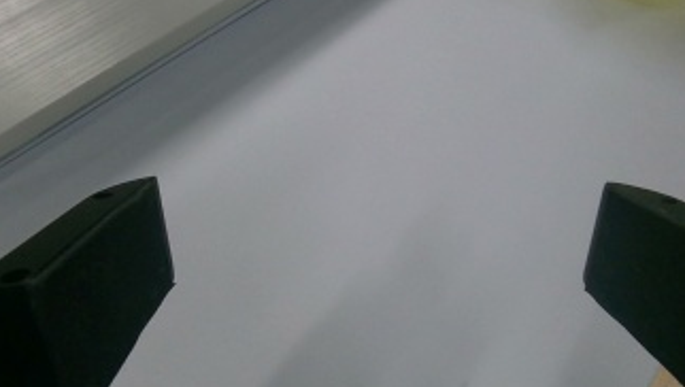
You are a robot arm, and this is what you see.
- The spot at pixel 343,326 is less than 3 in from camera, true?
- no
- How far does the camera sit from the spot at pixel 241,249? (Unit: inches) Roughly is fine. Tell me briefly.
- Around 7 in.
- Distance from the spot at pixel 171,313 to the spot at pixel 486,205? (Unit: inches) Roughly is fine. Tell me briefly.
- About 5 in.
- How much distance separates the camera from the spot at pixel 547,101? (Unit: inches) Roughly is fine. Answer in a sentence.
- It's about 9 in away.
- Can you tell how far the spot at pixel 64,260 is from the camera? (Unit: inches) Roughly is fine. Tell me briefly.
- About 3 in.
